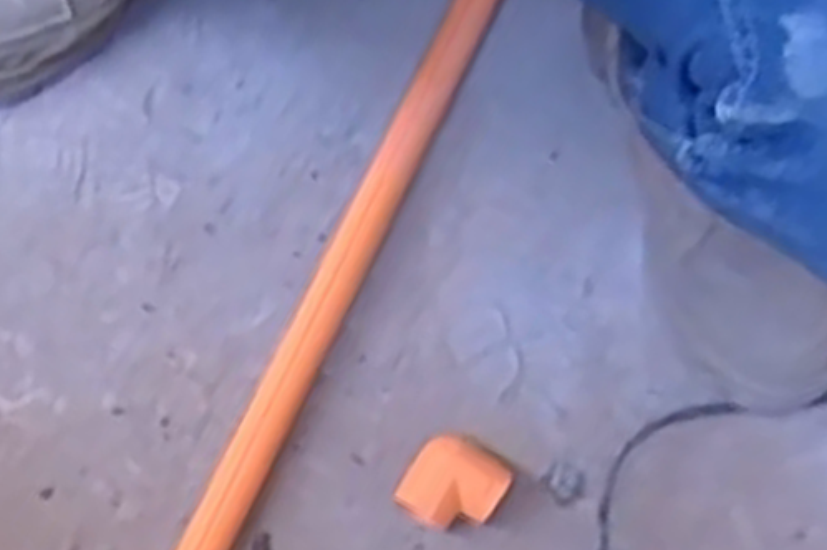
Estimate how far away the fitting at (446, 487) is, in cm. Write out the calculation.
Endpoints: (480, 447), (426, 525)
Real span: about 5.2 cm
Span in the image = sqrt((480 - 426)^2 + (525 - 447)^2) = 95 px
Focal length: about 1330 px
Distance = focal length * real span / span in the image = 1330 * 5.2 / 95 = 72.8 cm
